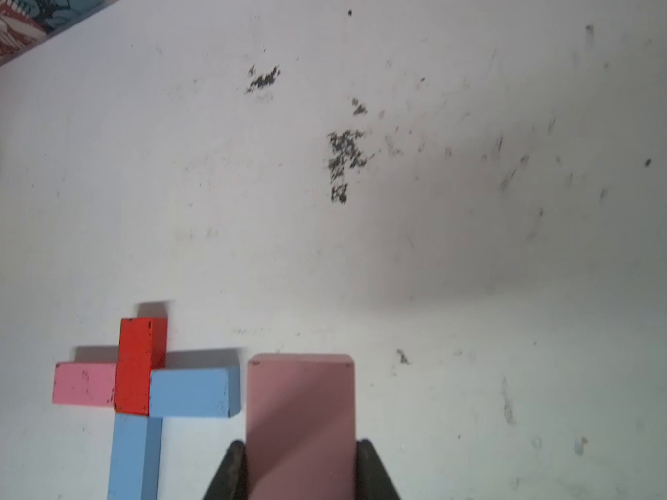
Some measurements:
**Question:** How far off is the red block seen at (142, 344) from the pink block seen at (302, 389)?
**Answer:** Just about 0.18 m.

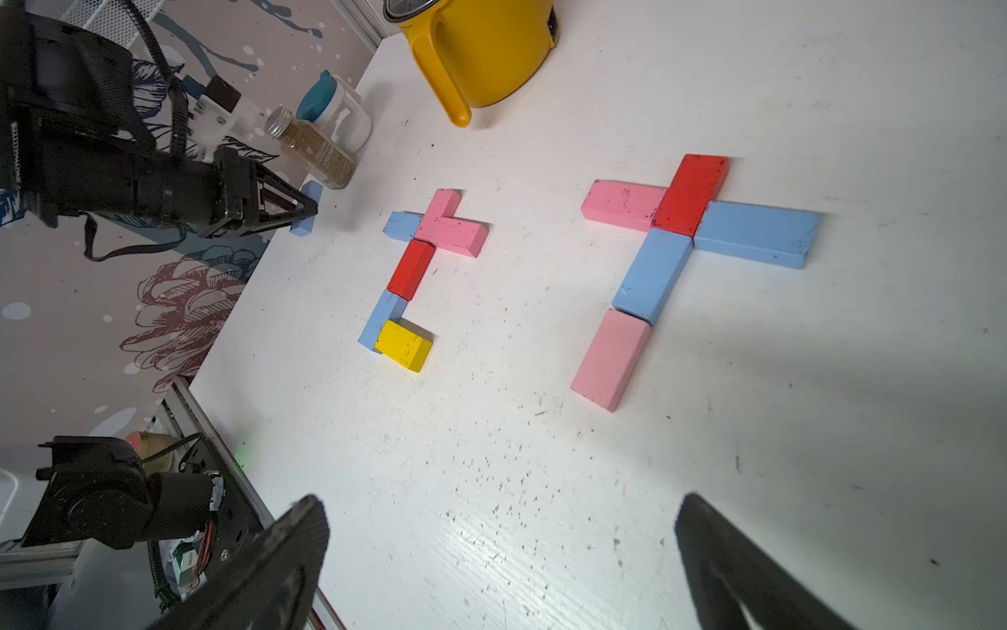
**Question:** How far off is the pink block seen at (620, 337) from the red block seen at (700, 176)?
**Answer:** Just about 0.12 m.

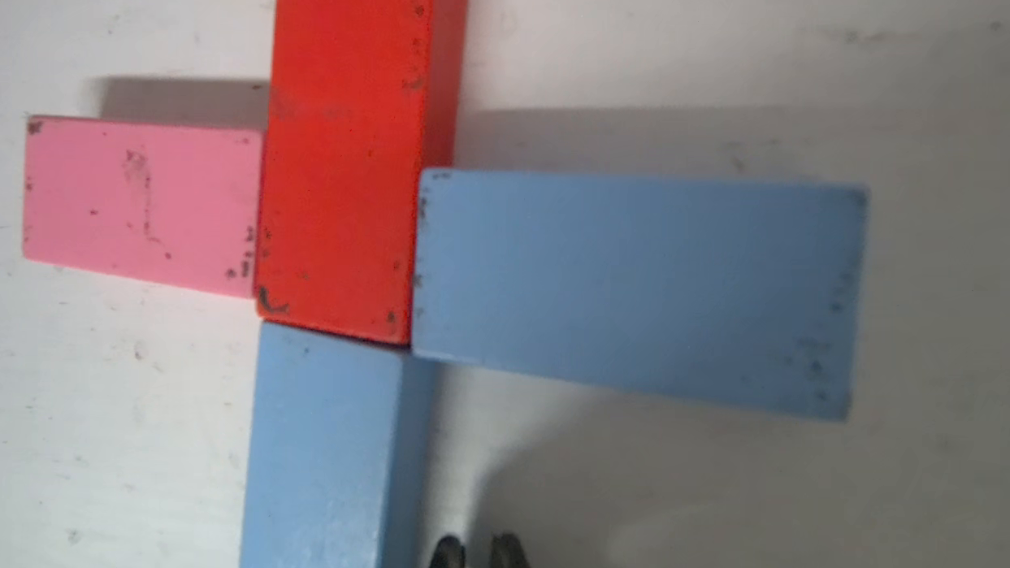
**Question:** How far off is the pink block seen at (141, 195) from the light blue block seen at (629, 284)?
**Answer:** Just about 0.09 m.

